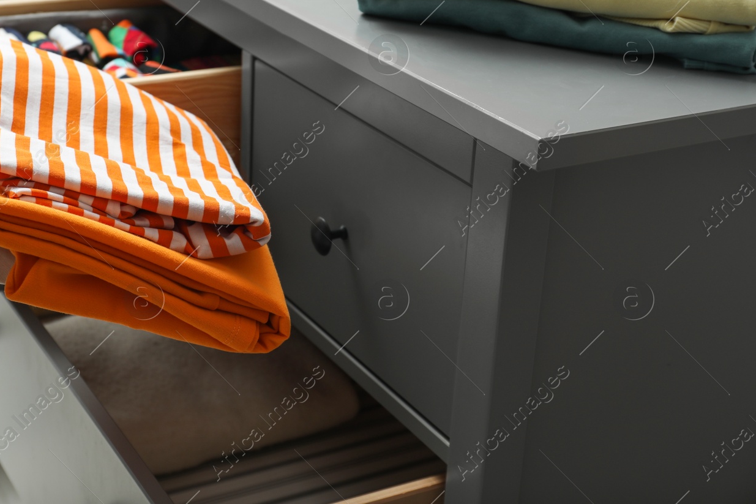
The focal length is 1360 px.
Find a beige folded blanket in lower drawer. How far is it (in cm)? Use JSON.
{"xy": [204, 392], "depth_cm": 135.8}
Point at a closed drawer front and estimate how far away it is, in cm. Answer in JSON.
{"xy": [379, 244], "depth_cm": 112.4}
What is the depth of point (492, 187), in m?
0.99
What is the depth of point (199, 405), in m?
1.34
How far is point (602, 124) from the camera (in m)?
0.95
